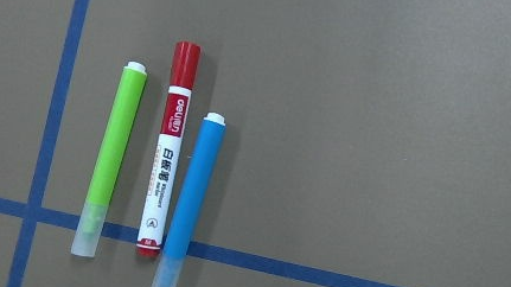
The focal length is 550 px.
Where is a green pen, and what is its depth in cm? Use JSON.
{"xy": [133, 77], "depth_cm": 36.7}
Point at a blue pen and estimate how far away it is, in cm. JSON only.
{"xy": [211, 128], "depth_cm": 36.0}
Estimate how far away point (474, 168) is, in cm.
36.5
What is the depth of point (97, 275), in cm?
36.8
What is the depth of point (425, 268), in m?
0.362
